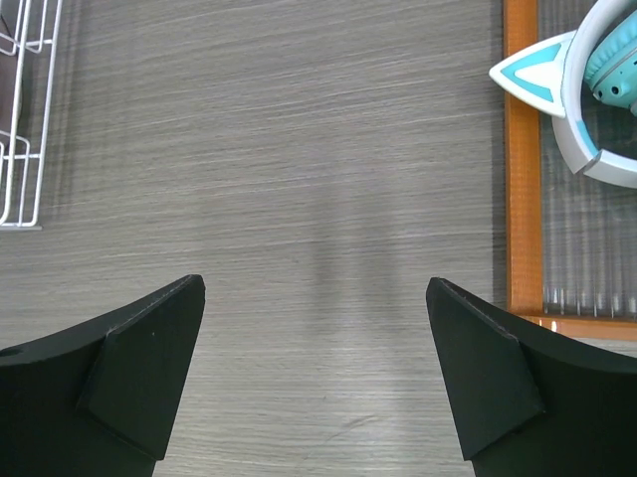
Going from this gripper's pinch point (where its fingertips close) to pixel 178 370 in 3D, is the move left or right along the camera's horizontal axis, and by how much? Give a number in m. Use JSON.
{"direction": "left", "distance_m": 0.043}

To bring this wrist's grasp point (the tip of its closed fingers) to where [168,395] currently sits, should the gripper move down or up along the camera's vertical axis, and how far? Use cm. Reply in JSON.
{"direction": "down", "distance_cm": 2.9}

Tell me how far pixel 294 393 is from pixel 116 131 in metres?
0.280

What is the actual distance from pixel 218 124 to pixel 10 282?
248mm

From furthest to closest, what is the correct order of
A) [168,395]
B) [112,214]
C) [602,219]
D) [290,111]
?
[112,214]
[290,111]
[602,219]
[168,395]

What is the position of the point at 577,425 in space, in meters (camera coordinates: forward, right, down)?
(0.062, 0.042, 0.030)

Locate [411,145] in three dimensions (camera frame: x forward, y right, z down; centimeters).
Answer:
(29.9, 7.0, -7.1)

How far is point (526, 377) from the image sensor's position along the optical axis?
77mm

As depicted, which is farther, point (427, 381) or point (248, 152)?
point (248, 152)

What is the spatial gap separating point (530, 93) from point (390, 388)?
216 millimetres

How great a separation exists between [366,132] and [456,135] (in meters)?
0.068

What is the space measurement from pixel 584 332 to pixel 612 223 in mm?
81

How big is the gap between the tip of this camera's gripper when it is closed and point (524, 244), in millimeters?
170

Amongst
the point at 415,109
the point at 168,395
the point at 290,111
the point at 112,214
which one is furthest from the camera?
the point at 112,214

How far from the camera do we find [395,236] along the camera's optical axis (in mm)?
294

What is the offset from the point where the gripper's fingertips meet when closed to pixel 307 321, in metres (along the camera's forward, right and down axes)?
(0.151, -0.007, 0.046)

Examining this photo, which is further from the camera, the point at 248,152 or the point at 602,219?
the point at 248,152

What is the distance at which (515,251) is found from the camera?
0.252 metres

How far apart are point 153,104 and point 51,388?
337 millimetres

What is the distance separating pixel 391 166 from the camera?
0.300 m

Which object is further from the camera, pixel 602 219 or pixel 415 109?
pixel 415 109

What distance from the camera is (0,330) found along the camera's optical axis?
0.358m

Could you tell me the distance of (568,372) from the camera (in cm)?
6.4

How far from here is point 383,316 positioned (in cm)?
28.9

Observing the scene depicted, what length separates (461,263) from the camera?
0.926ft

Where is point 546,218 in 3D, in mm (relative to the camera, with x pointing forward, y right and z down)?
(269, 158, -14)

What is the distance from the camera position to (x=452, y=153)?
11.49 inches
